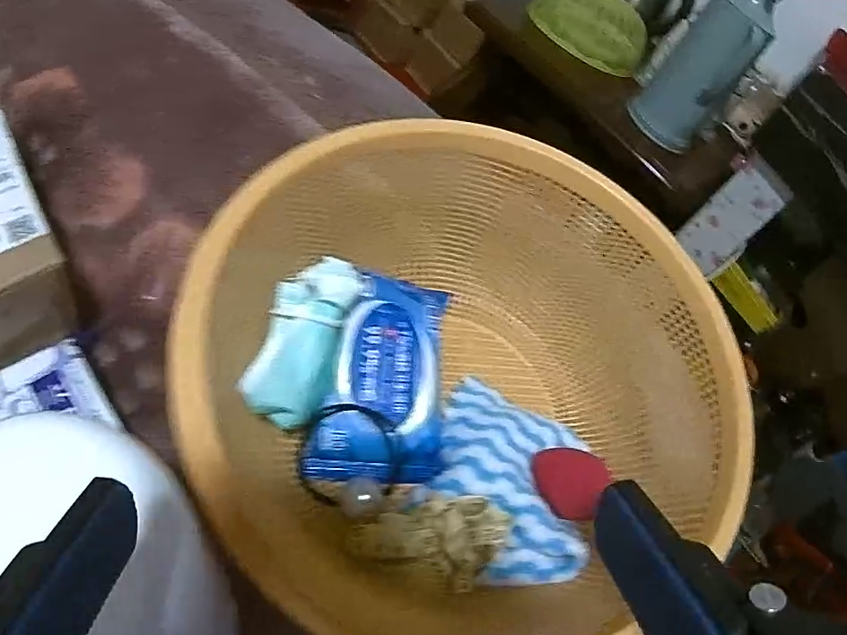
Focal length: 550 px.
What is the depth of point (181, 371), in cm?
19.5
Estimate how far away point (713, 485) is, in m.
0.226
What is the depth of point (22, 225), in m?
0.247
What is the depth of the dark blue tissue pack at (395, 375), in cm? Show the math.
Real size ≈ 10.8 cm
Edge pixels: (367, 476), (421, 288)
Size in pixels = sqrt((421 - 367)^2 + (476 - 288)^2) = 196 px
Distance = focal length * real size / size in pixels = 550 * 10.8 / 196 = 30.3 cm
